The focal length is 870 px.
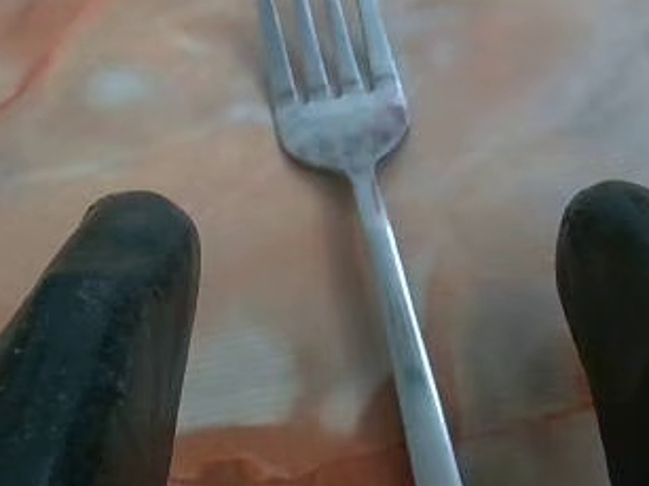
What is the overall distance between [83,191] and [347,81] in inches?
2.10

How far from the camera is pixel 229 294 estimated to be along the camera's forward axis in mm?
137

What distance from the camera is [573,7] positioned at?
0.169 m

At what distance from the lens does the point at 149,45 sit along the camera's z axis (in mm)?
177

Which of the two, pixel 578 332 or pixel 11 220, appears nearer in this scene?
pixel 578 332

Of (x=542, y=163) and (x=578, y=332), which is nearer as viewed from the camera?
(x=578, y=332)

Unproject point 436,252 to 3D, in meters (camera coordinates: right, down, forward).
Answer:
(0.018, 0.001, 0.138)

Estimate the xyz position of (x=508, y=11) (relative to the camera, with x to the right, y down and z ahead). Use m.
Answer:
(0.037, -0.047, 0.170)

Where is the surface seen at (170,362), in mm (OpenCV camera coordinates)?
(-17, 13, 94)

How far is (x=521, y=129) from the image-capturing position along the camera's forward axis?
0.151m

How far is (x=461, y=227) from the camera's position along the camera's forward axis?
14.0cm

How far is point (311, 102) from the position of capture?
16.0 centimetres

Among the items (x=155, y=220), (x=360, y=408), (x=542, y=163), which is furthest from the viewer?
(x=542, y=163)

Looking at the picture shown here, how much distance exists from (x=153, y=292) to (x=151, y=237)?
0.016 meters

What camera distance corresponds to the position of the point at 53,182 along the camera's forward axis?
0.157 metres

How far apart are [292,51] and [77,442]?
121mm

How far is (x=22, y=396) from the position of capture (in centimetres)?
6.4

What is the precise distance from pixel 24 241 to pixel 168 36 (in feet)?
0.182

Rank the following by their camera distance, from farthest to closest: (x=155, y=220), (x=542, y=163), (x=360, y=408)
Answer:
(x=542, y=163), (x=360, y=408), (x=155, y=220)

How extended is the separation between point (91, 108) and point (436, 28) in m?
0.070

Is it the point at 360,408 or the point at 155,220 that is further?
the point at 360,408

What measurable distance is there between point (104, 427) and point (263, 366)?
6.6cm

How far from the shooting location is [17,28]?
186 millimetres
